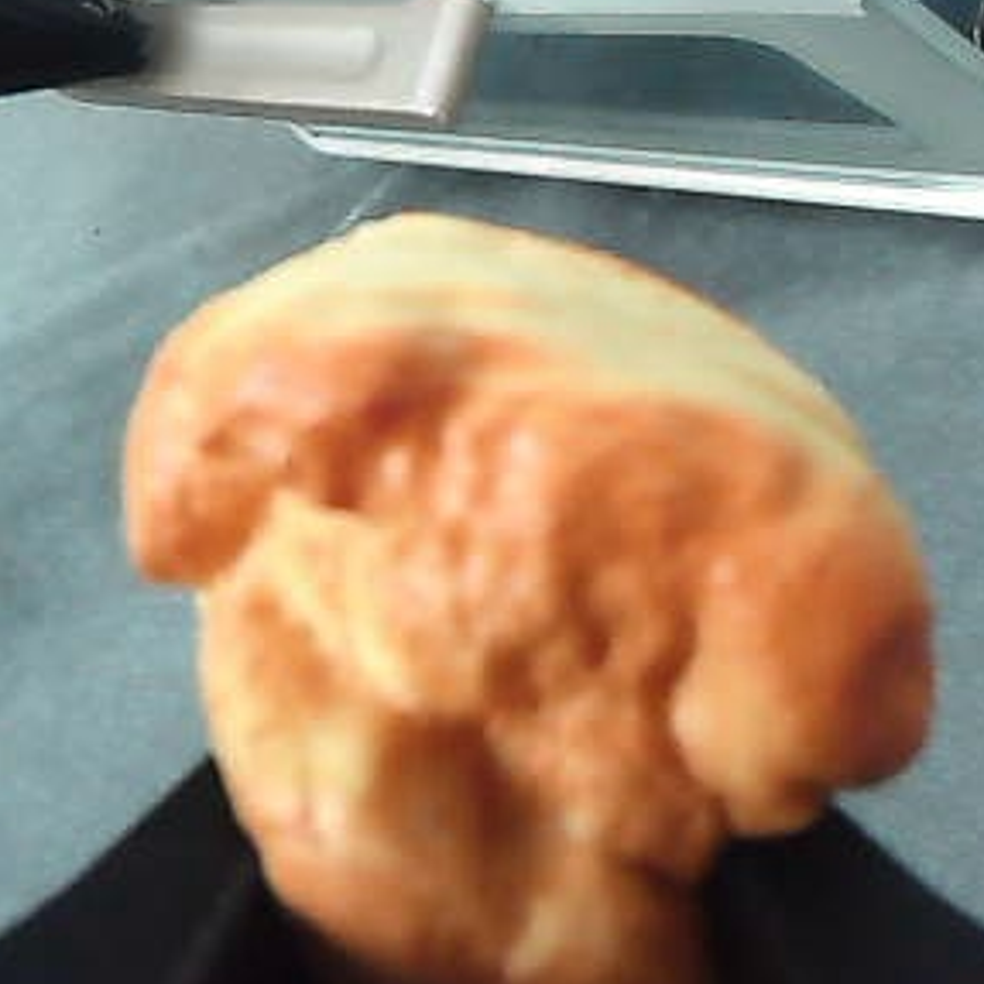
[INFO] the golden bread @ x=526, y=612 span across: 4.1 cm
